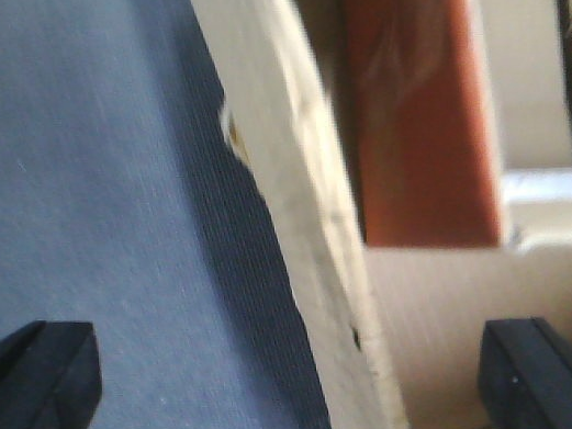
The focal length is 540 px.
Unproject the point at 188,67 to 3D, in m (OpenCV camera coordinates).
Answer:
(-0.053, -0.080, 0.292)

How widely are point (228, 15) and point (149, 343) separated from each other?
19.4 cm

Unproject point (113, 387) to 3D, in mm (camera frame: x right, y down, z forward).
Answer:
(-86, 87, 276)

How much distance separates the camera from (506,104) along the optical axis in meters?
0.29

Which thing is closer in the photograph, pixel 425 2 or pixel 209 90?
pixel 425 2

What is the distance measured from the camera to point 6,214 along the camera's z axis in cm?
27.6

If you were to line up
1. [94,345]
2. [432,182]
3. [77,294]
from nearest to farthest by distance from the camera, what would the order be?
[94,345] < [432,182] < [77,294]

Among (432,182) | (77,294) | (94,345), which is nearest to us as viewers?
(94,345)

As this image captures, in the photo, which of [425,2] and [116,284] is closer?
[425,2]

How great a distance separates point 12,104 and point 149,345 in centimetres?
14.1

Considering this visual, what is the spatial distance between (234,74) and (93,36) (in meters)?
0.17

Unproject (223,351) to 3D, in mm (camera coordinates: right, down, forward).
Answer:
(-33, 72, 286)

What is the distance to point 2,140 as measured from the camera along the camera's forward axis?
0.904 feet

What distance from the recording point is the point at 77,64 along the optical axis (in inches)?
11.14

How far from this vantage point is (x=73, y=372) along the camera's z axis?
94 mm

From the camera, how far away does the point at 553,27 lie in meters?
0.30

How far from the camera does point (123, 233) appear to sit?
0.28 metres

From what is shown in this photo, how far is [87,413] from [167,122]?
0.683 ft

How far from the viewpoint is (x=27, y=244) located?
0.28m

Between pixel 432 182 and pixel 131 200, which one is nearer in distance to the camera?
pixel 432 182

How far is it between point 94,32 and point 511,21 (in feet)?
0.74

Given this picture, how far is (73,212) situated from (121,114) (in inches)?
2.23

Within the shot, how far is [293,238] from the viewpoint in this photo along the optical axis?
152 millimetres
